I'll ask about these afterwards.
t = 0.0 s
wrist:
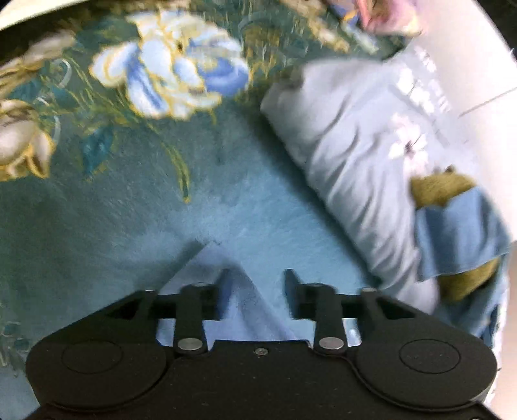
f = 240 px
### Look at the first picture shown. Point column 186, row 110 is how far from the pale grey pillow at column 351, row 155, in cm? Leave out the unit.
17.2

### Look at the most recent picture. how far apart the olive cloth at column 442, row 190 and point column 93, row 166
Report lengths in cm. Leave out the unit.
38.5

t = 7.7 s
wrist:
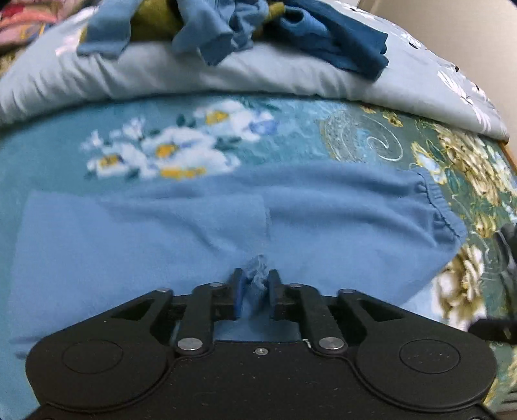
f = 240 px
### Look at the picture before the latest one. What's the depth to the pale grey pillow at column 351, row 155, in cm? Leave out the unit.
21.8

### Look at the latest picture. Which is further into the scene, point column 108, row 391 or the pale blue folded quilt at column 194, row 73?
pale blue folded quilt at column 194, row 73

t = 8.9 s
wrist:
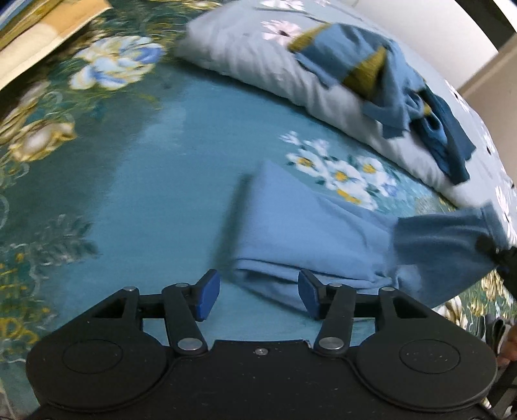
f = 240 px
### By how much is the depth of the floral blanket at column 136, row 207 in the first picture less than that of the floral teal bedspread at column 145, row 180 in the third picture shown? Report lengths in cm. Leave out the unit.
9.2

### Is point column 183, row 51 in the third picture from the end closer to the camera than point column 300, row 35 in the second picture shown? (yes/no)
yes

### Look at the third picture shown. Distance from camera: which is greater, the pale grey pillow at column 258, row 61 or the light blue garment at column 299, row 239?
pale grey pillow

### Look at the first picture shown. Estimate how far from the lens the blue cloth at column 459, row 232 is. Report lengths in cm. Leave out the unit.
22.0

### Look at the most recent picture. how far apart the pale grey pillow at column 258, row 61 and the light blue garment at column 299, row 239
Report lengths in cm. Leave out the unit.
29.4

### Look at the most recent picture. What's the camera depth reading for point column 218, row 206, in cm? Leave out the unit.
29.6

